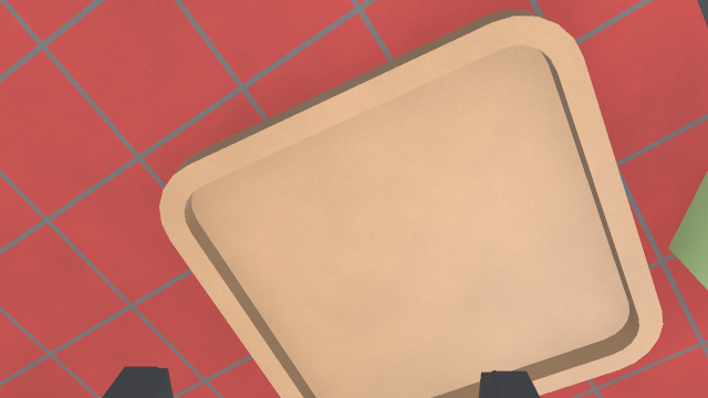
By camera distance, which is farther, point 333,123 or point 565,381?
point 565,381

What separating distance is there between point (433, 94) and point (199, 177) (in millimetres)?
69

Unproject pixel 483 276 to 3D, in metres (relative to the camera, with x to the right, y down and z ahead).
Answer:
(0.041, 0.025, 0.182)

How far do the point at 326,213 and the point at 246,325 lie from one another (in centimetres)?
4.6

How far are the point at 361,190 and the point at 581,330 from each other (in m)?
0.089

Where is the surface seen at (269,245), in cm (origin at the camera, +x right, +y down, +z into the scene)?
(-2.6, 1.5, 17.9)

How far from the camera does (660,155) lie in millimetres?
166

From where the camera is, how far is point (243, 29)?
0.503ft

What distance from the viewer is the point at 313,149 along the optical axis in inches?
6.48

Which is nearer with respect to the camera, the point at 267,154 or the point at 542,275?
the point at 267,154

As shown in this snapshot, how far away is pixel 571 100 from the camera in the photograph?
149mm

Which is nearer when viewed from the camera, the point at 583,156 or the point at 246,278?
the point at 583,156

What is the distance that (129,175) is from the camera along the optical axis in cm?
17.2

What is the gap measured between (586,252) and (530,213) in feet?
0.076

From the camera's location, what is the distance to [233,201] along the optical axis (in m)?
0.172

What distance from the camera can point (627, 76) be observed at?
0.514 ft

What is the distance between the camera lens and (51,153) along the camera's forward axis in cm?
17.0
